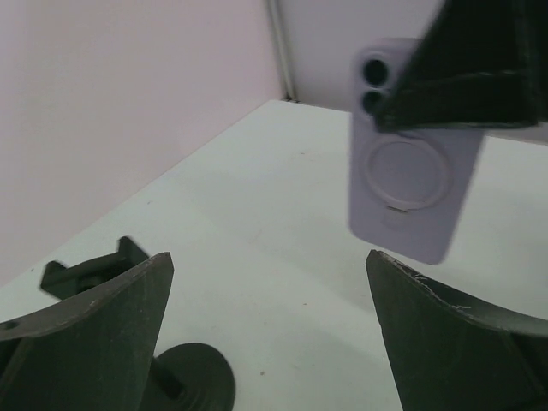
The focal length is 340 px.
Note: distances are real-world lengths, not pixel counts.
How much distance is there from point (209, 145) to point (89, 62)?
0.28 meters

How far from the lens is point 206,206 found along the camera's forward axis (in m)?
0.58

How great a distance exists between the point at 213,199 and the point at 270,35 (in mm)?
446

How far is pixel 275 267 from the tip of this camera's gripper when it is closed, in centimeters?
30.8

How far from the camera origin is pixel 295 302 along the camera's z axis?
0.41 metres

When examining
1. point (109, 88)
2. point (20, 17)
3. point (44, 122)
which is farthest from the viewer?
point (109, 88)

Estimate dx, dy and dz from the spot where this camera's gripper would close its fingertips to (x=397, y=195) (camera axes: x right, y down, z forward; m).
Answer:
(0.083, -0.026, 0.074)

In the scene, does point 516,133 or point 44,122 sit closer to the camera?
point 44,122

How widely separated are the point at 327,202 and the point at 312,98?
45.2cm

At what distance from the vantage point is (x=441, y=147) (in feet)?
0.61

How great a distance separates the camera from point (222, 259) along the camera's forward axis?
48.4 cm

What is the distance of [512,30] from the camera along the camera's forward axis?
129mm

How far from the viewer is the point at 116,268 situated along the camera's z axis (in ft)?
0.80

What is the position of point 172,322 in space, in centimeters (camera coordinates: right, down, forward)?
(-13.2, 14.5, 42.2)

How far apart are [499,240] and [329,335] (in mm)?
242

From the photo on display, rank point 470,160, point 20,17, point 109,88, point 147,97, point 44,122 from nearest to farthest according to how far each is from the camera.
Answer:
point 470,160
point 20,17
point 44,122
point 109,88
point 147,97

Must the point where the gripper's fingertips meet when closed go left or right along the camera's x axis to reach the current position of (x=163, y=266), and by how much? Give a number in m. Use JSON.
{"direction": "left", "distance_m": 0.043}

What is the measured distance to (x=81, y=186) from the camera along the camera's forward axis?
580mm

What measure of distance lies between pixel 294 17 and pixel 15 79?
56.6 centimetres

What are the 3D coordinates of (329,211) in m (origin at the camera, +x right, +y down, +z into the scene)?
(0.079, 0.006, 0.509)

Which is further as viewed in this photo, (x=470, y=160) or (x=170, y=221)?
(x=170, y=221)

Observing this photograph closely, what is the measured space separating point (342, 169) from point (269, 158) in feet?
0.50

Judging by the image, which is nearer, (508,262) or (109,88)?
(508,262)

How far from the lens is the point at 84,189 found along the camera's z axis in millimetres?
586

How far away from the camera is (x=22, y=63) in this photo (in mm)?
470

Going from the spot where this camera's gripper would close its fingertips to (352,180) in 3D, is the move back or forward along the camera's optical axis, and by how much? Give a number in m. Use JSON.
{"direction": "forward", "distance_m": 0.089}

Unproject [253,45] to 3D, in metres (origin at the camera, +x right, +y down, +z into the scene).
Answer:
(-0.053, -0.371, 0.760)
